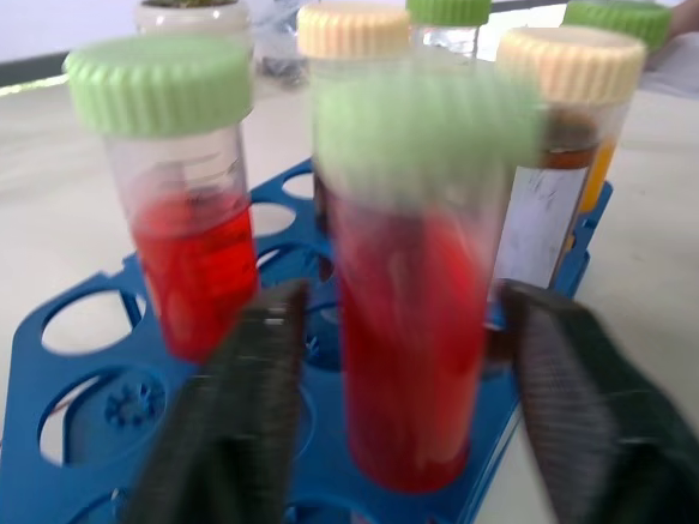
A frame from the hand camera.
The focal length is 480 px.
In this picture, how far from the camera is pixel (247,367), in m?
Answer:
0.069 metres
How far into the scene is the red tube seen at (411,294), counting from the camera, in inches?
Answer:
2.9 inches
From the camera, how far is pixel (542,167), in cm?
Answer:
12.0 centimetres
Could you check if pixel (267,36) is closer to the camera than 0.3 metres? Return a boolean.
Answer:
false
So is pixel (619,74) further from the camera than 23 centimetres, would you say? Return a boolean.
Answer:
false
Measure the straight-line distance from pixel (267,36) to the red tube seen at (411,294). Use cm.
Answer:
55.2 centimetres
